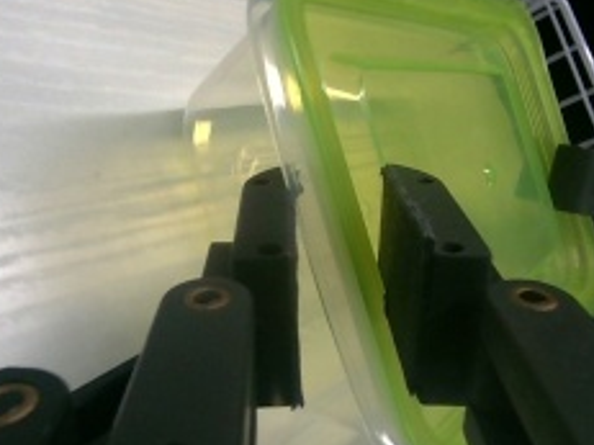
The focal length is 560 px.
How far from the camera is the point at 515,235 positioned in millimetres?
182

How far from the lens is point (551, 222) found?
0.647 feet

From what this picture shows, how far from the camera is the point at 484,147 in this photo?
184 mm

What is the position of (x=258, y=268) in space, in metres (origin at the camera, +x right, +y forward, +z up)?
(-0.006, 0.083, -0.007)

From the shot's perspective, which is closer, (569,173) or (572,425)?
(572,425)

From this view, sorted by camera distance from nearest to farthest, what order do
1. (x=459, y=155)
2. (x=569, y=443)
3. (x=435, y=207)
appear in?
(x=569, y=443)
(x=435, y=207)
(x=459, y=155)

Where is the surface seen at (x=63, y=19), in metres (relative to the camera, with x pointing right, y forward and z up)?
(-0.057, 0.138, 0.050)

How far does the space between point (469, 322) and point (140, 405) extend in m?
0.049

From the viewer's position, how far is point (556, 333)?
0.067m

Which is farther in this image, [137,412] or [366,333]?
[366,333]

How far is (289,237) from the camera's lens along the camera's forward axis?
0.090 metres

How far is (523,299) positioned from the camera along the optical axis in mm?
78

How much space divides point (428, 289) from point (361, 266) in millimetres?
22

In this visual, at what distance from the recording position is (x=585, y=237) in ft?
0.650

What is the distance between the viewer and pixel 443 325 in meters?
0.084

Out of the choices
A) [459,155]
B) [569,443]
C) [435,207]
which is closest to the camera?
[569,443]

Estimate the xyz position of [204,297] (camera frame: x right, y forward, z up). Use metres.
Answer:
(-0.013, 0.078, -0.010)

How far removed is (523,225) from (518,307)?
123mm

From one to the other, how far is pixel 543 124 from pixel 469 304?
0.476 ft

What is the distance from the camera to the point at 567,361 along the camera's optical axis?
61 mm
